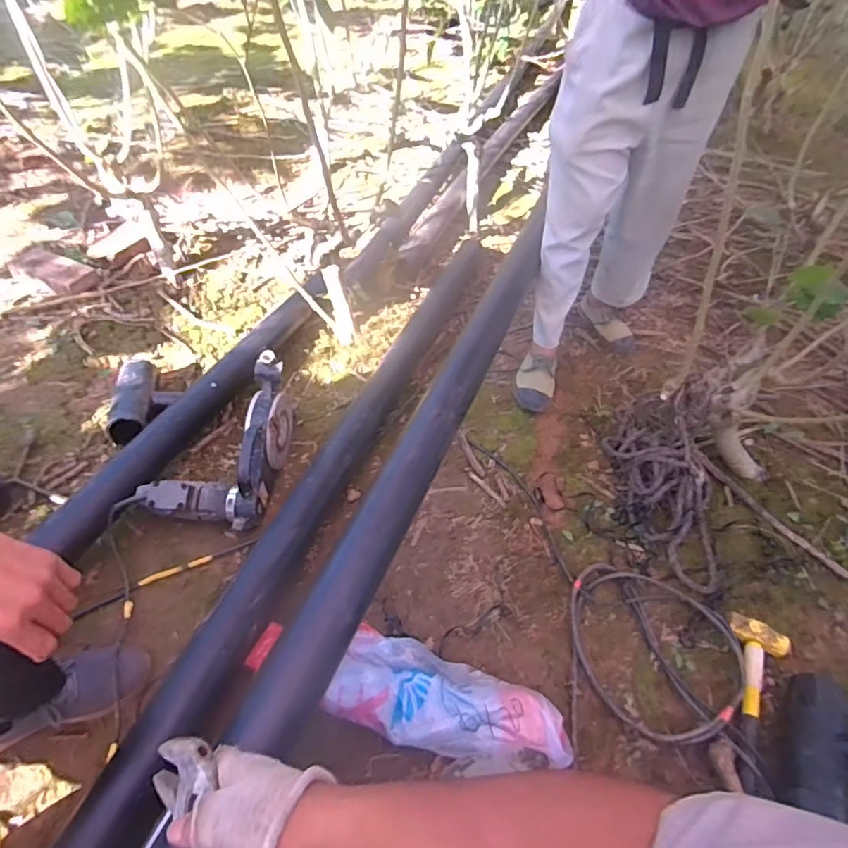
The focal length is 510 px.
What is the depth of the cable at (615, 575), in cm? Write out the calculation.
Edges: (654, 578), (654, 743)
True span ≈ 31.6 cm
Apparent span = 743 − 578 = 165 px
Depth = focal length × true span / apparent span = 510 × 31.6 / 165 = 97.7 cm
